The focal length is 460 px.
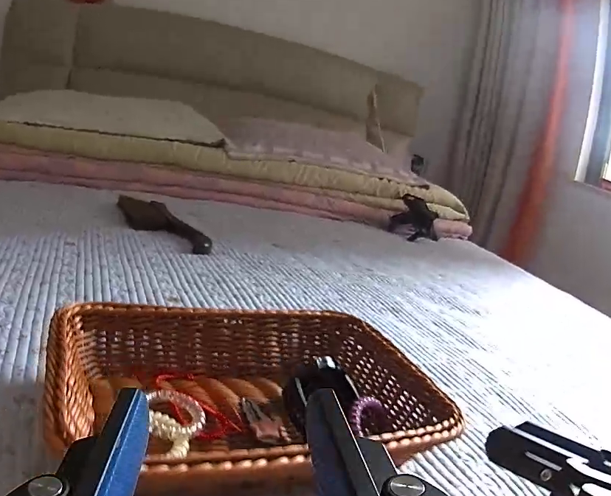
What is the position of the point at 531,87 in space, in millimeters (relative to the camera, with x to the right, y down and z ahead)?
(1172, -817, 2015)

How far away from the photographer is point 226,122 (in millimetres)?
1414

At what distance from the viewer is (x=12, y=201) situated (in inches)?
30.74

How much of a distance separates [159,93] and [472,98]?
5.528 feet

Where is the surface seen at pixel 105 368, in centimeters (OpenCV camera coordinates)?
(-16.1, 9.8, 33.7)

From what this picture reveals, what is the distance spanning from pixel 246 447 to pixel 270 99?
1.72m

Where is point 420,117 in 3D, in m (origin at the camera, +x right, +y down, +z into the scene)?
(0.631, -0.700, 2.340)

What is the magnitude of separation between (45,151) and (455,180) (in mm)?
2086

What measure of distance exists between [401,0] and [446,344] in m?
2.07

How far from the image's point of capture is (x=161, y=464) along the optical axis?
19.9 cm

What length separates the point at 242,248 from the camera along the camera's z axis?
0.84 m

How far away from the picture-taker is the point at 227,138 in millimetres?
1320

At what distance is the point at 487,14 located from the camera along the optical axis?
2215 mm

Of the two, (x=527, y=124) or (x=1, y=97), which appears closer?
(x=1, y=97)

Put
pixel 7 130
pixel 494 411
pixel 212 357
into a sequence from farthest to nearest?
pixel 7 130
pixel 494 411
pixel 212 357

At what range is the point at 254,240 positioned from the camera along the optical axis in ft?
3.02

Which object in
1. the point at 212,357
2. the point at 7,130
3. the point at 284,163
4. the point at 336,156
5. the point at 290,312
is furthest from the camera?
the point at 336,156

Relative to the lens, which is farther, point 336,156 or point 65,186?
point 336,156

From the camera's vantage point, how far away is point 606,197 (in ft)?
5.71

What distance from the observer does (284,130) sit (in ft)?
4.85

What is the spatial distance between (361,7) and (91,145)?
156.4 centimetres

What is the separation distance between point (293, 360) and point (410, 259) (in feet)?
2.50

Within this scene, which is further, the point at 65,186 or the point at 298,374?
the point at 65,186
